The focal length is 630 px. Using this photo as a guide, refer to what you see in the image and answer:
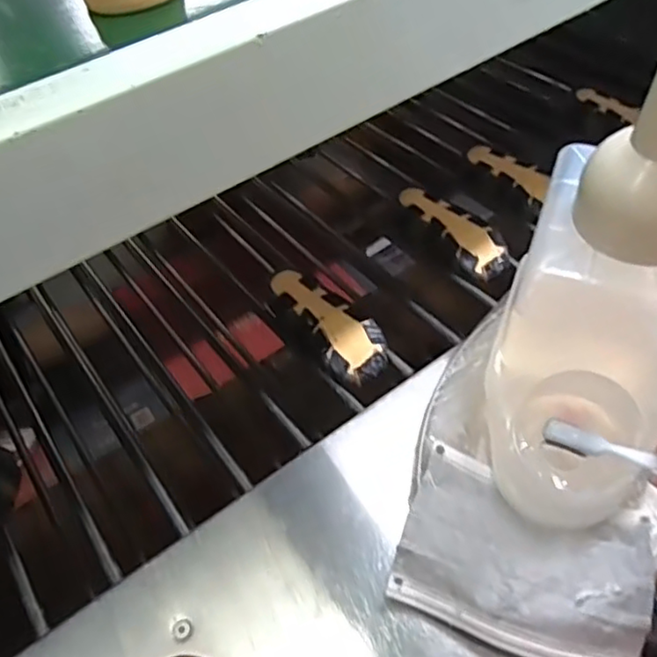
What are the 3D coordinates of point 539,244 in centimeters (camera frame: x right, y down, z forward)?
(15.1, -6.1, 44.9)

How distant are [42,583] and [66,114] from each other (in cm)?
42.3

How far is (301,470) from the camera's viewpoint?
1.129m

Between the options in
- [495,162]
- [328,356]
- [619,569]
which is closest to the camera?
[619,569]

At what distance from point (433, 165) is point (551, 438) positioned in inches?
18.23

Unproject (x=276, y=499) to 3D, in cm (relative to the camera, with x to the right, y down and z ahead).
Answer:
(-9.1, 29.8, 110.9)

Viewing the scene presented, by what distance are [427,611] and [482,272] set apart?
37.0cm

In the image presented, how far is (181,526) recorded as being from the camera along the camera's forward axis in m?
0.561

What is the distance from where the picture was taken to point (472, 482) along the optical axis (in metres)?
0.508

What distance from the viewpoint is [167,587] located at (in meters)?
0.490

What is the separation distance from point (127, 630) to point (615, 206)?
17.88 inches

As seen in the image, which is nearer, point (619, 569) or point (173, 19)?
point (173, 19)

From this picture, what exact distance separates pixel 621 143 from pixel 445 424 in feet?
0.847

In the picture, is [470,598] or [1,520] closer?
[470,598]

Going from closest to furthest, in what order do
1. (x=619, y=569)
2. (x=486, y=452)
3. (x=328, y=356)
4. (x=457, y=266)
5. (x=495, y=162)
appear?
1. (x=619, y=569)
2. (x=486, y=452)
3. (x=328, y=356)
4. (x=457, y=266)
5. (x=495, y=162)

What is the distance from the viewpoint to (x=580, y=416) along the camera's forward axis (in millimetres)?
494

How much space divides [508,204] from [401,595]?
1.671 feet

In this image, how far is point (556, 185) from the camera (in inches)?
18.82

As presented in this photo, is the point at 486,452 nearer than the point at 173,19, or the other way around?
the point at 173,19

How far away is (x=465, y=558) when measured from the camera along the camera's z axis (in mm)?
451

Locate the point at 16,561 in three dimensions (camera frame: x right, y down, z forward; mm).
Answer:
(-268, 200, 543)

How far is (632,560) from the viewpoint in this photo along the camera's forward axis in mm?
447

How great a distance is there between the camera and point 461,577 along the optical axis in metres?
0.441
